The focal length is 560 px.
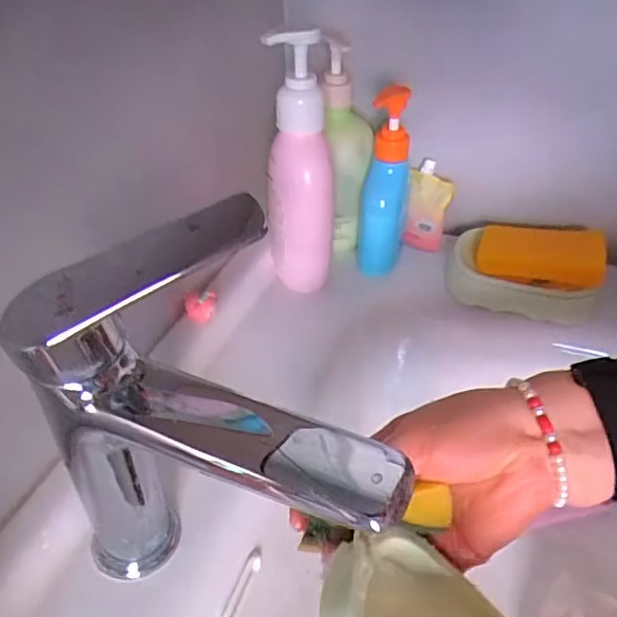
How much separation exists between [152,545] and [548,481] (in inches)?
8.66

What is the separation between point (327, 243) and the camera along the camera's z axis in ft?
1.611

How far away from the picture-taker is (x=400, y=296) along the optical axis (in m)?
0.551

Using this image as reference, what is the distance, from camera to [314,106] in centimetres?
43.5

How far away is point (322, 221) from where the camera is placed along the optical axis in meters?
0.473

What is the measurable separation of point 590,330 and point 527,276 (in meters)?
0.077

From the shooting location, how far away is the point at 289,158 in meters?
0.454

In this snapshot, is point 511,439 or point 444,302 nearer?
point 511,439

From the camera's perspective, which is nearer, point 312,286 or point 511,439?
point 511,439

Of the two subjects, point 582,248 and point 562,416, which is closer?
point 562,416

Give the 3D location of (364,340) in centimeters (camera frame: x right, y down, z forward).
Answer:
(5.2, 3.0, 52.2)

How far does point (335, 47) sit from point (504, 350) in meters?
0.312

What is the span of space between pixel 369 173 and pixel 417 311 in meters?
0.140

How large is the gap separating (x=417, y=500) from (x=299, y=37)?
320 millimetres

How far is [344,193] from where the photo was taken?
54.0 cm

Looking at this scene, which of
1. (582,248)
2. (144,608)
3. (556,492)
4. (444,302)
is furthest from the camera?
(444,302)

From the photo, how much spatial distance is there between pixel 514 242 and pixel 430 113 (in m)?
0.153

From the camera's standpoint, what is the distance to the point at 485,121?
531mm

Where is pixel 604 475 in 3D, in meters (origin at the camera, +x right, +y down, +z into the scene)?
(0.146, 0.082, 0.275)

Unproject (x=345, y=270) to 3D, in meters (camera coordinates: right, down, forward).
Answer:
(0.037, -0.038, 0.551)

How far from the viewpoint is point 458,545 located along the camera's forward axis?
0.295 metres

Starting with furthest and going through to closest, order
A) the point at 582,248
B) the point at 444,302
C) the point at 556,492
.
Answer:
the point at 444,302
the point at 582,248
the point at 556,492

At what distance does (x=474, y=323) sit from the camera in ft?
1.771
